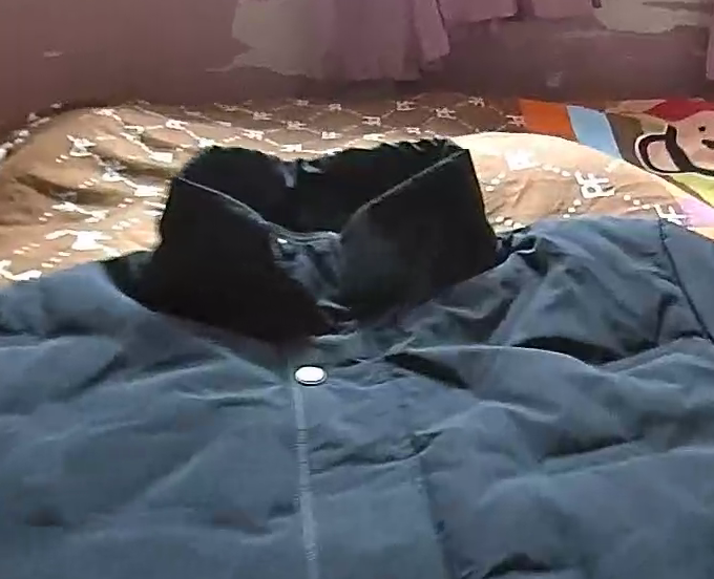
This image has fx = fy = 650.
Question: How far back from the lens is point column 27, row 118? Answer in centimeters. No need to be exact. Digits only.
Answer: 92

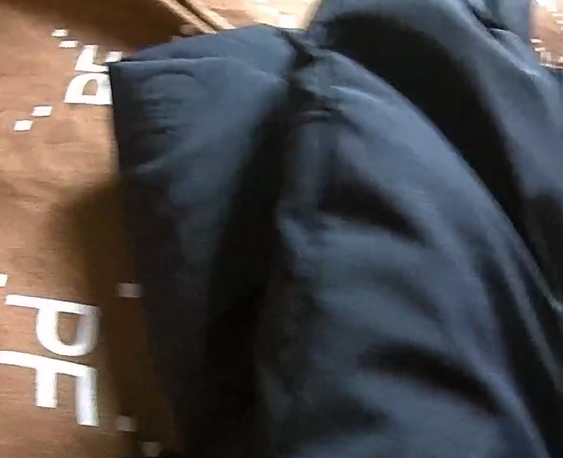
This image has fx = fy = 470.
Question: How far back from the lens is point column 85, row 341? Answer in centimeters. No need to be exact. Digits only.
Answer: 12

